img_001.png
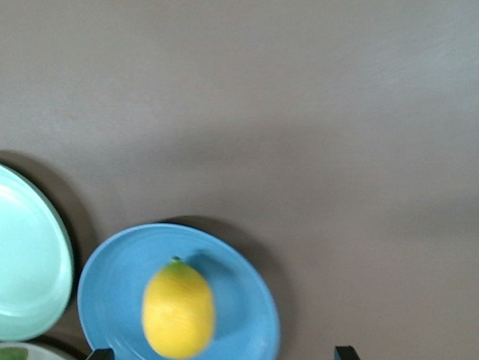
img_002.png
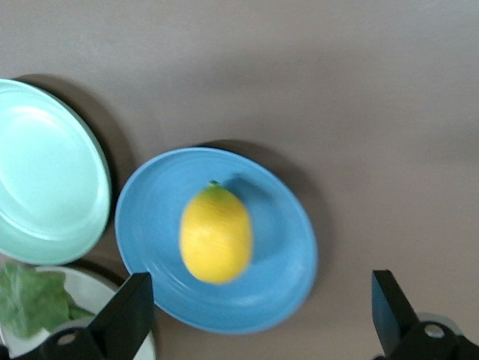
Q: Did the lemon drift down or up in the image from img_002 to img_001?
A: down
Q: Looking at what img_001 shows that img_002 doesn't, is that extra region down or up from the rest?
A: up
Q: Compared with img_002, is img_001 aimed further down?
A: no
